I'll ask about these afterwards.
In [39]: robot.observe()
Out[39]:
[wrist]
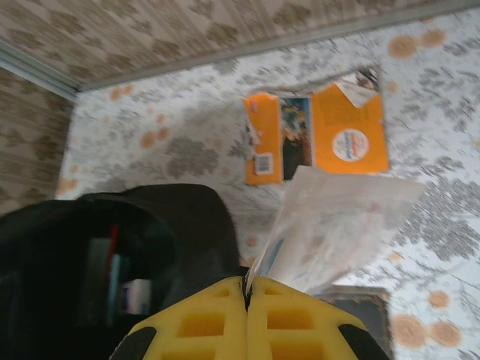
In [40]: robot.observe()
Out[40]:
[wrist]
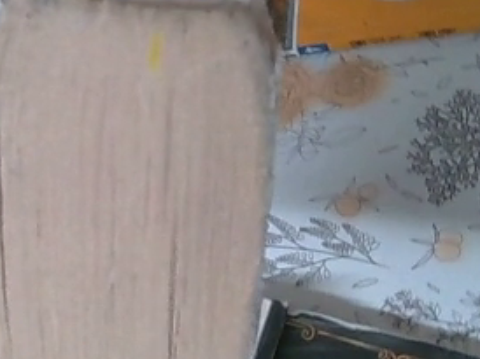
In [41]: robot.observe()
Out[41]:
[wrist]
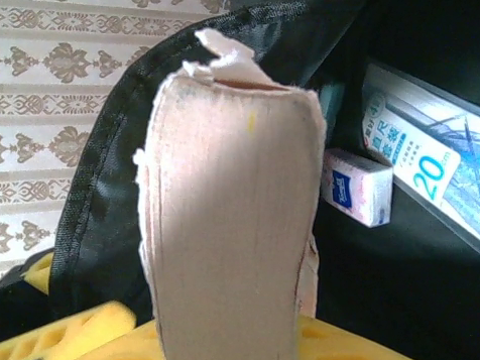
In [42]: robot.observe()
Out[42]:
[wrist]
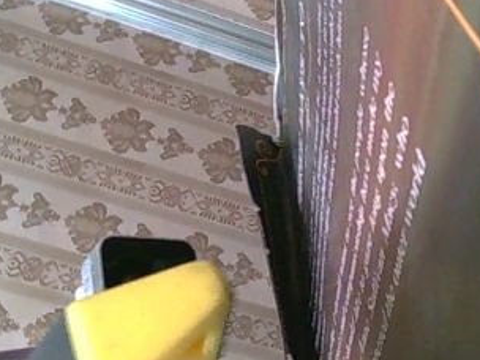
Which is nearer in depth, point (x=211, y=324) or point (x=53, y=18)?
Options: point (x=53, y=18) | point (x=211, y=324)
point (x=211, y=324)
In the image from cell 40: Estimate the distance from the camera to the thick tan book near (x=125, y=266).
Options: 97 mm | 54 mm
54 mm
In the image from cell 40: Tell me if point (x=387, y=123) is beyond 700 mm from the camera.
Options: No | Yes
No
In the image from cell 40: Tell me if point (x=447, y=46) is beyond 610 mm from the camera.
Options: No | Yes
No
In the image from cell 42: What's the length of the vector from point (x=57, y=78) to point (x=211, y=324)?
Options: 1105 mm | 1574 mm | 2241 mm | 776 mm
776 mm
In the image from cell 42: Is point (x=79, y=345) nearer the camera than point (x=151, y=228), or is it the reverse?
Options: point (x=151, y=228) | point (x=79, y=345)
point (x=79, y=345)
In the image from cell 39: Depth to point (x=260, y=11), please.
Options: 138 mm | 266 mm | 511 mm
511 mm
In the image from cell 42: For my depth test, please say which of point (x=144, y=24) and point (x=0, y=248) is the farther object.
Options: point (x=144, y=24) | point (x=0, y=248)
point (x=144, y=24)
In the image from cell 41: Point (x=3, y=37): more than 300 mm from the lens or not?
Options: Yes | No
Yes
